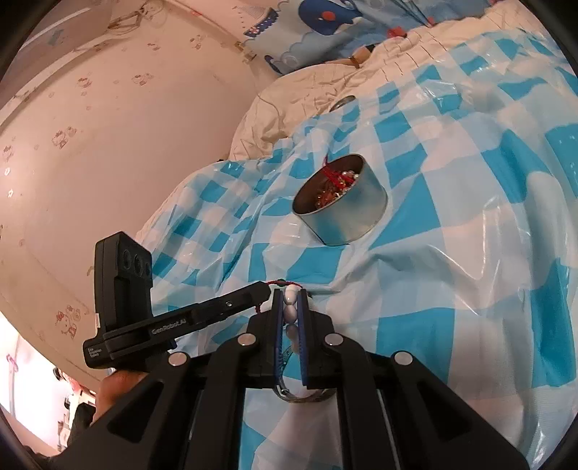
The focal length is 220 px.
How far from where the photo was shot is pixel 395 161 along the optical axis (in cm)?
23.4

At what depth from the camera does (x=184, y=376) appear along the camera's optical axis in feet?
0.188

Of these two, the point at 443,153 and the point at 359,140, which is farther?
the point at 359,140

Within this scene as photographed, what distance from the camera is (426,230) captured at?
12.5cm

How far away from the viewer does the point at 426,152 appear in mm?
194

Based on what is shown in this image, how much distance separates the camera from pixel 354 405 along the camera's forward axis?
1.88 inches

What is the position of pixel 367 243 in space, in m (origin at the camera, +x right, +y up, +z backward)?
(0.068, -0.001, -0.190)

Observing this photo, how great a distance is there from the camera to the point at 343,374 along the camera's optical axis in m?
0.061

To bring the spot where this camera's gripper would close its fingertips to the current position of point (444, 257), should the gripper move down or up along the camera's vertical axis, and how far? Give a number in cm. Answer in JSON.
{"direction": "up", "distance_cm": 2.7}

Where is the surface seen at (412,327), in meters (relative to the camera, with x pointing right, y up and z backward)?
(0.075, -0.053, -0.116)

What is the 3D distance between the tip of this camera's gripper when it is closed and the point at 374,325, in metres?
0.062

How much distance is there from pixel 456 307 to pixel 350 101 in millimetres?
628

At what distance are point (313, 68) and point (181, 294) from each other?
1.013 meters

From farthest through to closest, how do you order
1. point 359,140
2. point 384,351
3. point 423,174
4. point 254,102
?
point 254,102
point 359,140
point 423,174
point 384,351

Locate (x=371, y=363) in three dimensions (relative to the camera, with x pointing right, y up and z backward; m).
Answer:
(0.030, -0.045, -0.070)

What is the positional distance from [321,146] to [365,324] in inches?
13.00

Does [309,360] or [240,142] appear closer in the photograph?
[309,360]

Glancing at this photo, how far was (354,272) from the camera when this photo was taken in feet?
0.554

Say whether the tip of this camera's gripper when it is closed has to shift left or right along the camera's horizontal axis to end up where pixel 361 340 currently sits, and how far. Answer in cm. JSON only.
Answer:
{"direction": "right", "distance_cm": 4.9}

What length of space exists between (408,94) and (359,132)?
0.377ft

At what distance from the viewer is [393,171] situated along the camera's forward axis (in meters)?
0.229

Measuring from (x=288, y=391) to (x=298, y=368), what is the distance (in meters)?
0.021

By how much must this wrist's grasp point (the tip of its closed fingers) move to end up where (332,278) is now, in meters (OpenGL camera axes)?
(0.037, 0.004, -0.070)

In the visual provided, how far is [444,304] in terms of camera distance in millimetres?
107

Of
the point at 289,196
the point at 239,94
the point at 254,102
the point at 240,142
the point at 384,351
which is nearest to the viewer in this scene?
the point at 384,351

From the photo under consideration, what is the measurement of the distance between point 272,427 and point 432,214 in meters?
0.188

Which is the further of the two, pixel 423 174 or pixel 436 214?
pixel 423 174
